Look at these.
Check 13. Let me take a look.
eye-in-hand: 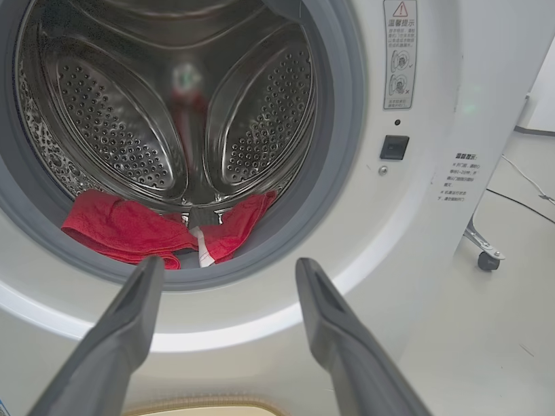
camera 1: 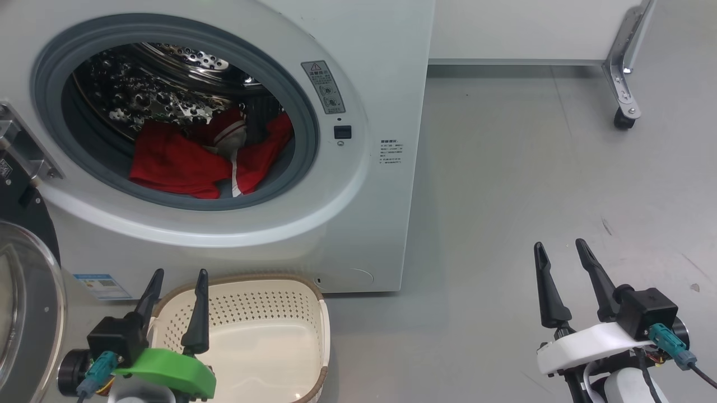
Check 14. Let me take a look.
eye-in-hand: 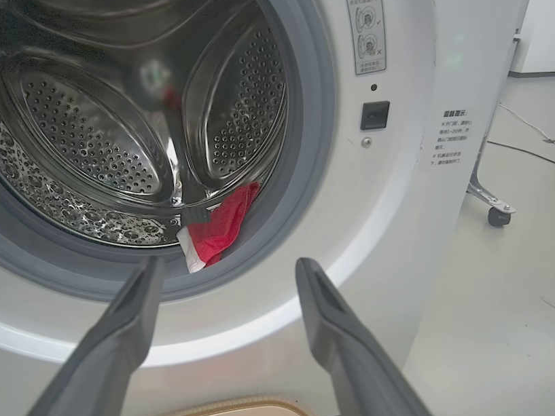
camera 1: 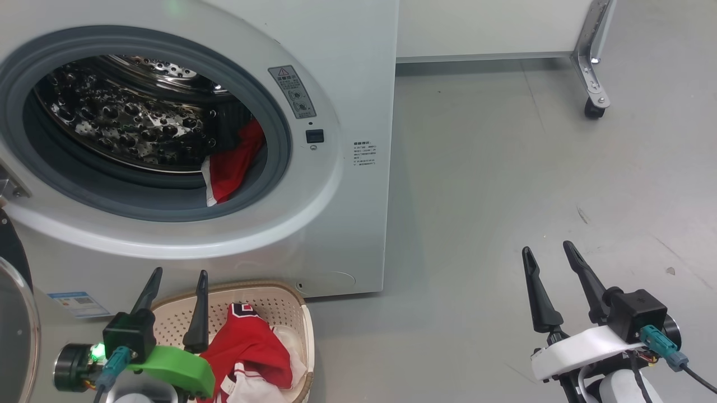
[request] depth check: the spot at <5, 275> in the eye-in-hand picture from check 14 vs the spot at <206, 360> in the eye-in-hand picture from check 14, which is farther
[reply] That would be the spot at <206, 360> in the eye-in-hand picture from check 14.
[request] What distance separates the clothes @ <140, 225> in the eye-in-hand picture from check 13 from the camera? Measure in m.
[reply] Close to 0.359 m.
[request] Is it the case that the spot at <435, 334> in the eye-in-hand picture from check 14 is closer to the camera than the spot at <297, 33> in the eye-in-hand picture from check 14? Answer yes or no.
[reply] No
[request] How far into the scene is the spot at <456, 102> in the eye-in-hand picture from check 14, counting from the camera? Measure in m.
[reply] Depth: 0.278 m.
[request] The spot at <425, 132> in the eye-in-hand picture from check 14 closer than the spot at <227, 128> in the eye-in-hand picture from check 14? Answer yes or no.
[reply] Yes
